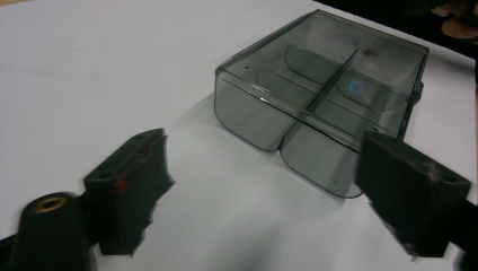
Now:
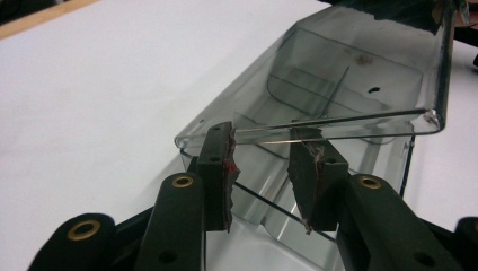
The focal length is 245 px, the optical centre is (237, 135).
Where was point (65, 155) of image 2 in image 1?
[104, 83]
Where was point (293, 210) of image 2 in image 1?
[304, 147]
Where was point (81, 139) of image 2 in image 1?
[118, 74]
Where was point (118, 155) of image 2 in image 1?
[151, 89]
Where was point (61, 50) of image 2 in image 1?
[102, 10]
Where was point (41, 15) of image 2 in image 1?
out of view
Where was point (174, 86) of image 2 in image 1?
[202, 48]
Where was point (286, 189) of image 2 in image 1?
[299, 131]
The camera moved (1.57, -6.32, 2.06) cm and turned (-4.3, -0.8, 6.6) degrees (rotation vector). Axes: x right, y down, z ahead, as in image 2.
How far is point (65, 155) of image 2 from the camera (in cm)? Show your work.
In image 1: (104, 83)
Lens distortion: small
With the camera's turn undone = (104, 83) rotated by (4.3, 0.8, -6.6) degrees = (100, 80)
Shift in y = 80 − 155 = -75 px
Pixels from centre = 80 − 135 = -55 px
Depth = (focal length × move down − pixels from centre × move ahead) / shift = (245 × (-6.32) − (-55) × 2.06) / (-75) = (-1548.4 − (-113.3)) / (-75) = -1435.1 / (-75) = 19.1 cm
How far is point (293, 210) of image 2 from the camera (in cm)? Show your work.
In image 1: (304, 147)
Lens distortion: small
With the camera's turn undone = (304, 147) rotated by (4.3, 0.8, -6.6) degrees = (308, 121)
Shift in y = 121 − 210 = -89 px
Pixels from centre = 121 − 135 = -14 px
Depth = (focal length × move down − pixels from centre × move ahead) / shift = (245 × (-6.32) − (-14) × 2.06) / (-89) = (-1548.4 − (-28.84)) / (-89) = -1519.56 / (-89) = 17.1 cm
